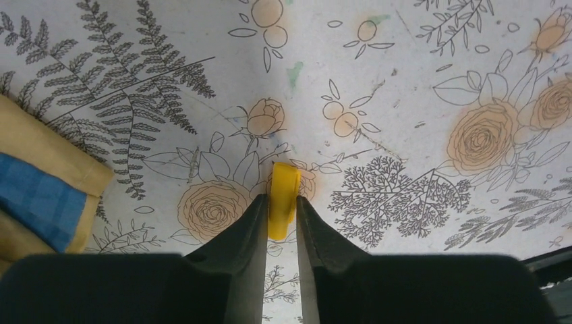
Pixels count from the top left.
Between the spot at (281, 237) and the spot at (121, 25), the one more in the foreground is the spot at (121, 25).
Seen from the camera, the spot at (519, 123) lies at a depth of 15.3 cm.
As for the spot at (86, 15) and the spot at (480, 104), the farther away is the spot at (480, 104).
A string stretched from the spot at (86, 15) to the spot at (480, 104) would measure 17.9 cm.
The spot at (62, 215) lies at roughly 12.6 cm from the camera.
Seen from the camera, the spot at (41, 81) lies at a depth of 11.5 cm.
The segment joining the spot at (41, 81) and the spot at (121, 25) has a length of 4.0 cm.
